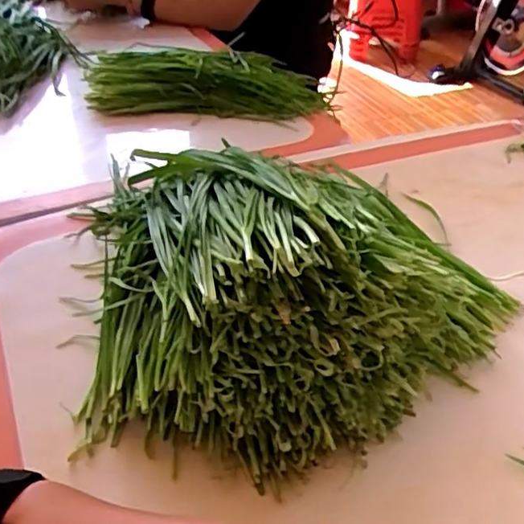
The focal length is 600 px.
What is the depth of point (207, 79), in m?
0.791
